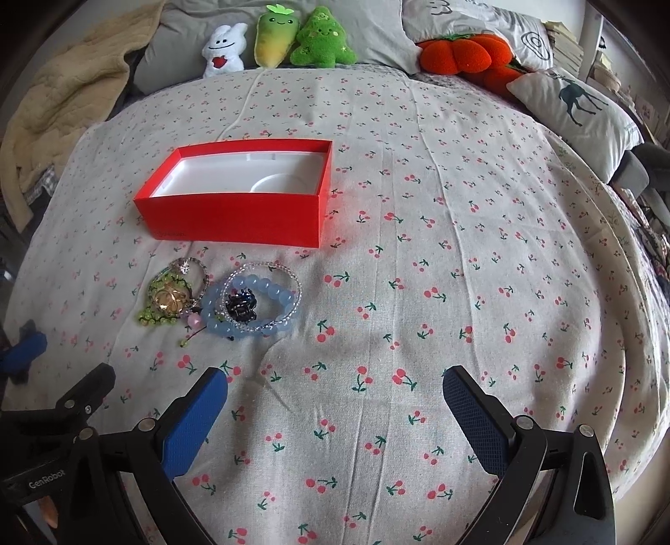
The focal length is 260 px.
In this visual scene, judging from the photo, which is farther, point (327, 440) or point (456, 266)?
point (456, 266)

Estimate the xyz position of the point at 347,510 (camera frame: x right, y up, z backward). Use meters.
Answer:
(0.007, -0.130, -0.116)

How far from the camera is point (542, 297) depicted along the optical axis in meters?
0.199

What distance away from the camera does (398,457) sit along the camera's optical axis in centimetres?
13.2

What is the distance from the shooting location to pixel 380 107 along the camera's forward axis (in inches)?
13.40

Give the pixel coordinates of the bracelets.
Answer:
[251,304]

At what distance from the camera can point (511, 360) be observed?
0.169 meters

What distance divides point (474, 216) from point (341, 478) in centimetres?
27.3

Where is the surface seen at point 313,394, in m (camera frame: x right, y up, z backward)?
(-0.015, -0.061, -0.151)

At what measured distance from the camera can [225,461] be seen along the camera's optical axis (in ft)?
0.408

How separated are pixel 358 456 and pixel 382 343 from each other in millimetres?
78

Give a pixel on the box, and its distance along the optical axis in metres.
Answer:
(235, 218), 0.190 metres

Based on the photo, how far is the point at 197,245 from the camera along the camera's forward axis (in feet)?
0.705

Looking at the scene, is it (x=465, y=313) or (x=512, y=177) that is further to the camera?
(x=512, y=177)

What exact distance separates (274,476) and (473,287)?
0.208m

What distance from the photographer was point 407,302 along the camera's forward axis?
192 mm

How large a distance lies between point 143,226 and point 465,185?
37.5 cm

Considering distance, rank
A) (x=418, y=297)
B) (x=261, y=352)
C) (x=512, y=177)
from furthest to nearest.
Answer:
(x=512, y=177), (x=418, y=297), (x=261, y=352)

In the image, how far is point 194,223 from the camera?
0.643 feet
